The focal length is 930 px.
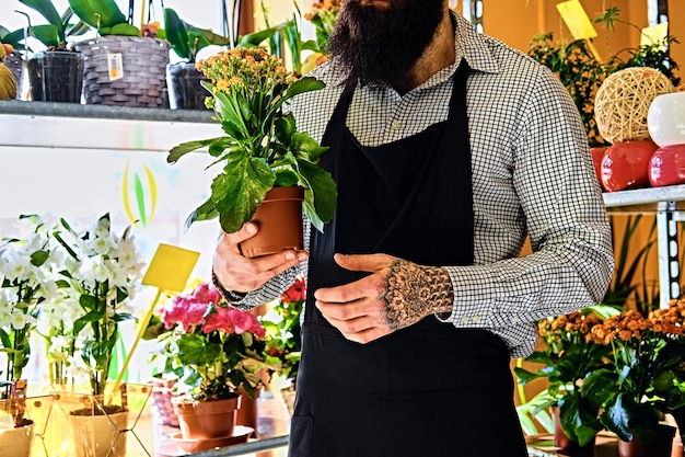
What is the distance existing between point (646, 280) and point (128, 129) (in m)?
2.70

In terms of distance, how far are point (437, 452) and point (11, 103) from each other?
41.6 inches

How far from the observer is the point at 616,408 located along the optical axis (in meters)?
2.10

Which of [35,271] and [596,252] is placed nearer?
[596,252]

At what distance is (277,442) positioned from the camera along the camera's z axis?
7.16 feet

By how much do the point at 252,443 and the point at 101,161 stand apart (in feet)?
4.01

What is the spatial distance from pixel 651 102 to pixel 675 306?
0.47 m

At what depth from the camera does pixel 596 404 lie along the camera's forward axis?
222 cm

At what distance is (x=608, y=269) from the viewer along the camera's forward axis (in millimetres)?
1631

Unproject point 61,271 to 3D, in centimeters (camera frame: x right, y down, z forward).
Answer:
(-61, 9, 201)

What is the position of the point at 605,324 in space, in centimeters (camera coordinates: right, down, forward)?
(61, 22, 213)

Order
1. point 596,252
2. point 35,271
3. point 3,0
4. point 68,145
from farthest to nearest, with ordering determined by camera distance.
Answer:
point 3,0
point 68,145
point 35,271
point 596,252

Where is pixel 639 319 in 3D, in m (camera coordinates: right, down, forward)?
(0.68, 0.21, 2.13)

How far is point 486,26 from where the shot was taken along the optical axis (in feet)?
11.5

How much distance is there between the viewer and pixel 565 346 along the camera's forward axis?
2.39 meters

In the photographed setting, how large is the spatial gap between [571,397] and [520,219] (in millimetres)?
691

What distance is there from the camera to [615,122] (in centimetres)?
212

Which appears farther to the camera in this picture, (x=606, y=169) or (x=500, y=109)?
(x=606, y=169)

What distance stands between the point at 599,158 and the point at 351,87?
26.8 inches

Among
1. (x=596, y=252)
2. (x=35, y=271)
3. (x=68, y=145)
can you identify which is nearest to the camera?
(x=596, y=252)

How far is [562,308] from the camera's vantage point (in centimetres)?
161

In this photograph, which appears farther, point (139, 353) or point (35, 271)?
point (139, 353)

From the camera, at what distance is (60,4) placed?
9.53ft
